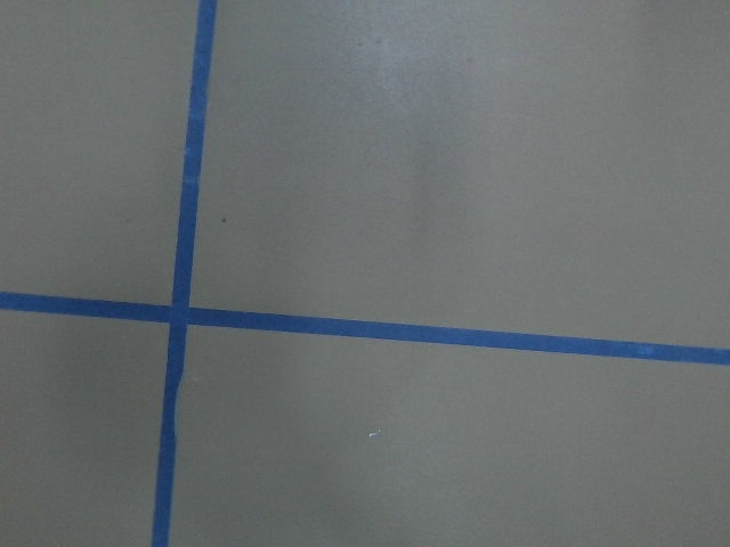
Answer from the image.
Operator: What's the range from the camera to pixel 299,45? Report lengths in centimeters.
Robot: 30.8 cm
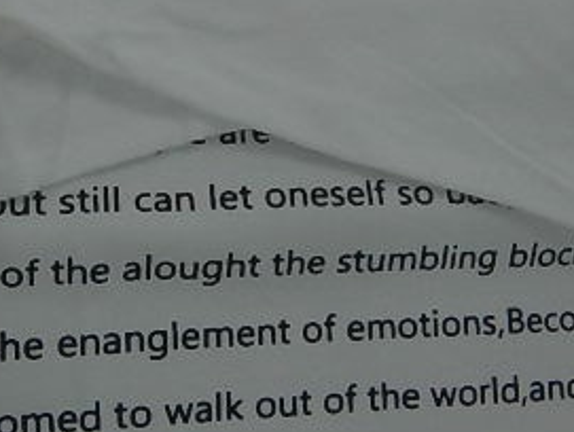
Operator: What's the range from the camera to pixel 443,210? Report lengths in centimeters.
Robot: 33.7 cm
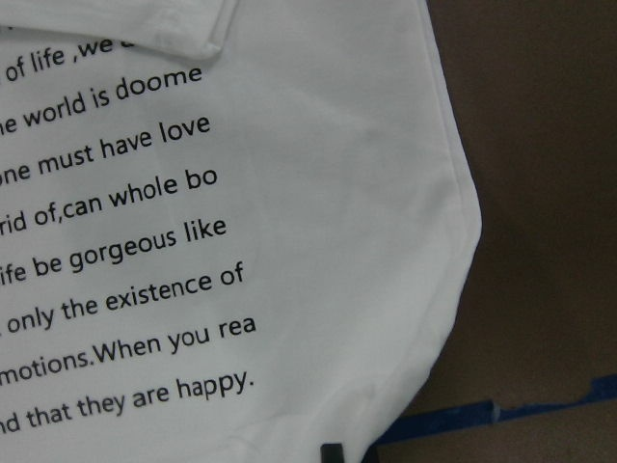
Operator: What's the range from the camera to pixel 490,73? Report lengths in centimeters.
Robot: 18.6 cm
